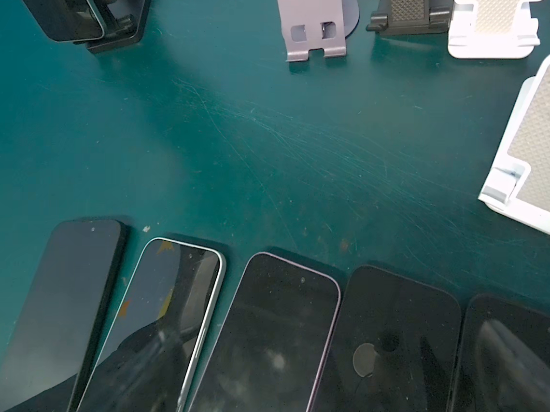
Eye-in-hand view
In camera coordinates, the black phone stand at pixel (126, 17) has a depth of 38.5 centimeters.
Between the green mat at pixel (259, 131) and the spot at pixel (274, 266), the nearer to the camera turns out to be the spot at pixel (274, 266).
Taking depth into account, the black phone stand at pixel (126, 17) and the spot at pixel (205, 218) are 26.6 centimeters apart.
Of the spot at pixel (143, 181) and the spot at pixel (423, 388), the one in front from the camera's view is the spot at pixel (423, 388).
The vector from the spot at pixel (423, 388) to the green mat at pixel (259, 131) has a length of 21.3 centimeters.
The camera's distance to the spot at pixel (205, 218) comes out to 28.0 centimeters.
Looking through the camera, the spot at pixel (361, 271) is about 22.0 centimeters away.
